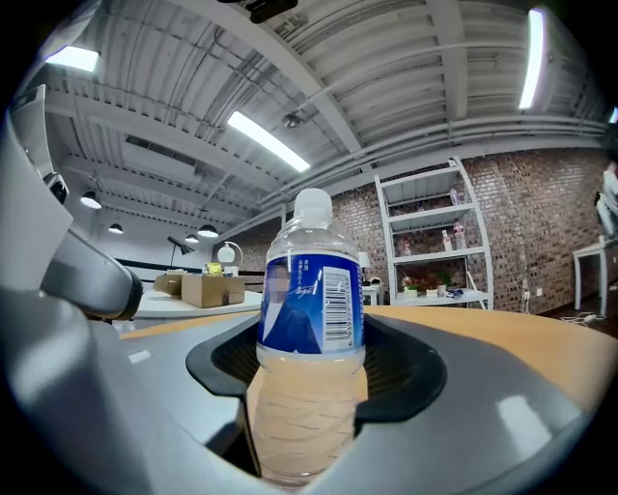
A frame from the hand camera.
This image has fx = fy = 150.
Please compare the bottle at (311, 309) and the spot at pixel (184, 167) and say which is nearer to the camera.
The bottle at (311, 309)
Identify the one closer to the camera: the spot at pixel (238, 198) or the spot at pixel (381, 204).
The spot at pixel (381, 204)
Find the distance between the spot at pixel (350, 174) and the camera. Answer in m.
2.5 m
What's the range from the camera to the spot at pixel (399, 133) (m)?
1.8 m
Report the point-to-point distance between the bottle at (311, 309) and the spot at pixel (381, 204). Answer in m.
1.6 m
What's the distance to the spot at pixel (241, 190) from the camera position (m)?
3.1 m
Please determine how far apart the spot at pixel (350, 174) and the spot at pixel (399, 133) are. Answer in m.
1.1 m
